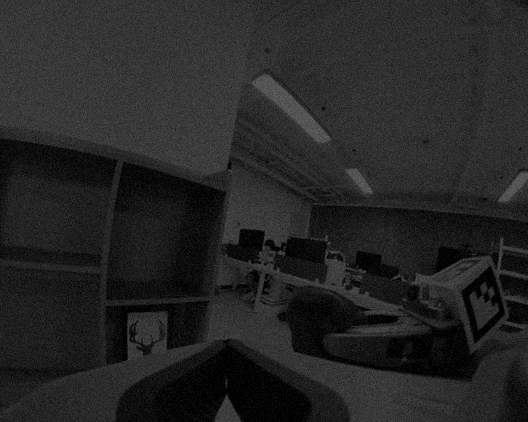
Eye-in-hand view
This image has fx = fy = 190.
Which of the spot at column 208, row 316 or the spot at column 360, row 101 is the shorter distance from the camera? From the camera's viewpoint, the closer of the spot at column 208, row 316 and the spot at column 360, row 101 is the spot at column 208, row 316.
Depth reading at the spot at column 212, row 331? The spot at column 212, row 331 is at a depth of 1.94 meters.
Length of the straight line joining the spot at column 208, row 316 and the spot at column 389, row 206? The spot at column 208, row 316 and the spot at column 389, row 206 sit about 5.37 meters from each other.
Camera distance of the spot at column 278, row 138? Along the camera's viewing axis, the spot at column 278, row 138 is 3.19 meters out.
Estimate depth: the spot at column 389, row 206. From the viewpoint of this photo, the spot at column 389, row 206 is 4.62 meters away.
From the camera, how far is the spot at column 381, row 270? The distance between the lens and the spot at column 381, row 270 is 2.40 meters.
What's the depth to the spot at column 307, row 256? Along the camera's viewing axis, the spot at column 307, row 256 is 2.55 meters out.
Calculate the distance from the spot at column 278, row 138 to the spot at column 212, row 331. A straight line from the spot at column 278, row 138 to the spot at column 212, row 331 would be 3.05 meters long.
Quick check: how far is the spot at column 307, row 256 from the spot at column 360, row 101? The 3D distance between the spot at column 307, row 256 and the spot at column 360, row 101 comes to 2.02 meters.
